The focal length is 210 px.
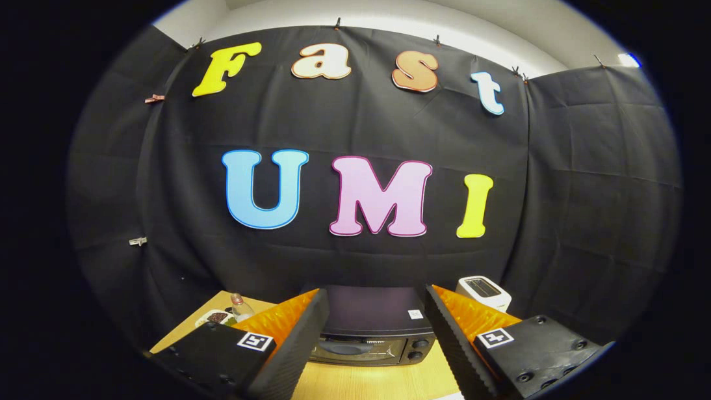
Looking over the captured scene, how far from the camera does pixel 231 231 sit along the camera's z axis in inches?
27.18

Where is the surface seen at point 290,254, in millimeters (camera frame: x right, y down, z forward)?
(-240, 228, 719)

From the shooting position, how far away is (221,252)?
0.694 metres

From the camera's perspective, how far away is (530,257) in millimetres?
728

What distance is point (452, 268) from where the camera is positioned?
30.66 inches

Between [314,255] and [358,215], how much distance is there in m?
0.232

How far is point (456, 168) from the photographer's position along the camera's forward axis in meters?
0.750

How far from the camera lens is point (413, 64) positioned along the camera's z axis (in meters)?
0.706

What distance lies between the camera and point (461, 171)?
2.471 feet

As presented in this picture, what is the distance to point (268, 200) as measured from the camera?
2.275 ft

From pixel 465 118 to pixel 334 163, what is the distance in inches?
23.37

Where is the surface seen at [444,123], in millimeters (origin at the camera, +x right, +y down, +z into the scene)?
(350, -355, 735)

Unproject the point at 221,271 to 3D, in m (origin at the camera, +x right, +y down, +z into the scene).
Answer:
(-0.577, 0.347, 0.702)

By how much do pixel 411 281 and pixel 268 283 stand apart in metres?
0.572

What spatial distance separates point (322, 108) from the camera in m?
0.687

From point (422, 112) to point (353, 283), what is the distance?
81.2 cm

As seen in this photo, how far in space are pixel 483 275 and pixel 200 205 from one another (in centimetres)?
129.3

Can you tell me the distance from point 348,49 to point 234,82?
0.515m
